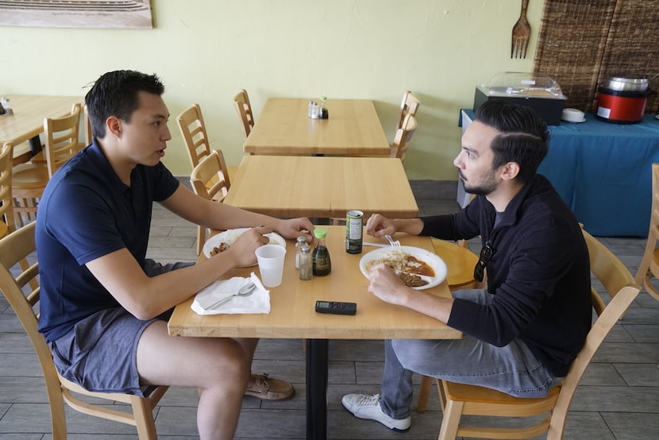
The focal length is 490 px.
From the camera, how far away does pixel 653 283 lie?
2807 millimetres

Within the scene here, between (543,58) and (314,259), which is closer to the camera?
(314,259)

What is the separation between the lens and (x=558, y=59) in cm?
353

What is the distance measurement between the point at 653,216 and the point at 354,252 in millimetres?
1565

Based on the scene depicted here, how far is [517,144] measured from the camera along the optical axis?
4.25 ft

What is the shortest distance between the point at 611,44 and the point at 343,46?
75.1 inches

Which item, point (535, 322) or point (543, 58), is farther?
point (543, 58)

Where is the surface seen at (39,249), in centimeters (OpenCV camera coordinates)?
(-79, 8, 133)

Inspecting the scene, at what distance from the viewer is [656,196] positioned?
2.13 metres

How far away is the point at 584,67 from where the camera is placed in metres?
3.53

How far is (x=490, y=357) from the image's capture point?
1.34 m

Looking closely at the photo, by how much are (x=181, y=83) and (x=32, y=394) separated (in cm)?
242

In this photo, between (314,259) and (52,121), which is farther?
(52,121)

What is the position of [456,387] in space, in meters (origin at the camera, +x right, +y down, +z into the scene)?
(0.36, 0.47, 1.37)

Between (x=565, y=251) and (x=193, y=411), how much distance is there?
1.46 meters

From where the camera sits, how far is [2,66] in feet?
11.8

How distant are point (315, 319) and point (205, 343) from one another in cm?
38

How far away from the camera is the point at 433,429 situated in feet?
6.00

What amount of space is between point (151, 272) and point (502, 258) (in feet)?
3.78

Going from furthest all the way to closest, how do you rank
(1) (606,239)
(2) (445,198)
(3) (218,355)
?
(2) (445,198) → (1) (606,239) → (3) (218,355)

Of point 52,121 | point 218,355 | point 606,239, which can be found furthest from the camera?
point 606,239

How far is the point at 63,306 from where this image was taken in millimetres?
1370

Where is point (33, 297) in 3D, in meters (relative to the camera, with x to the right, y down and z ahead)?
(-0.88, 0.23, 1.45)
